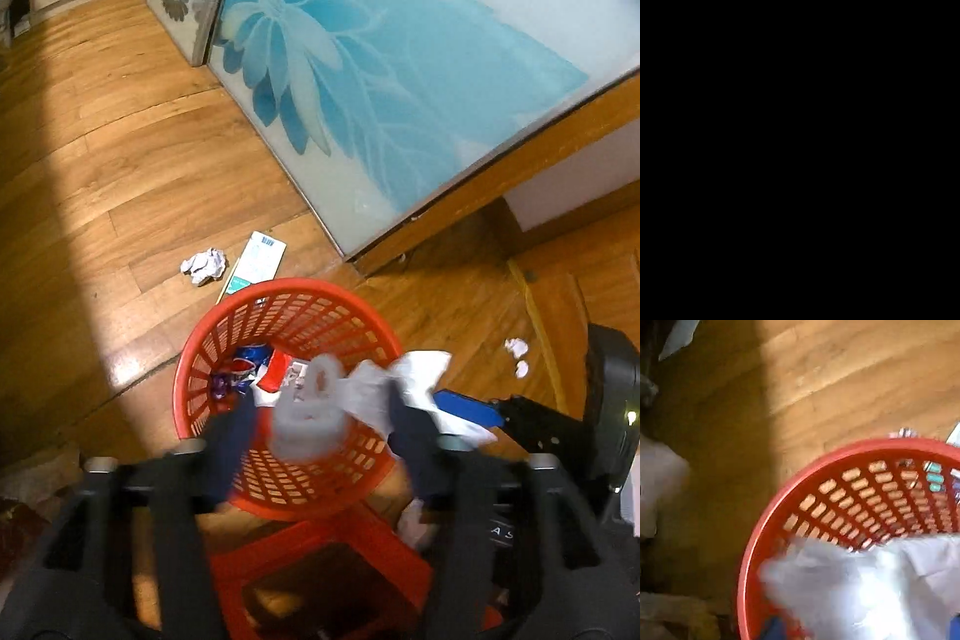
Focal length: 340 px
Assess if the point at x=681, y=495 is at a larger distance from the camera than the point at x=695, y=634. Answer yes or no.
yes
Find the depth of the point at x=665, y=561. I need it in millimetres. Tell me briefly.
798 mm.
How far away does the point at x=737, y=445 sit from the point where this was shot (millimetres)? Tell me briefly.
About 790 mm.
nearer the camera? the point at x=908, y=393 or the point at x=766, y=368
Tell me briefly.
The point at x=908, y=393, by the look of it.
Estimate the distance between the camera and the point at x=932, y=508. I need it in millimetres. Tell me briefly.
Close to 387 mm.
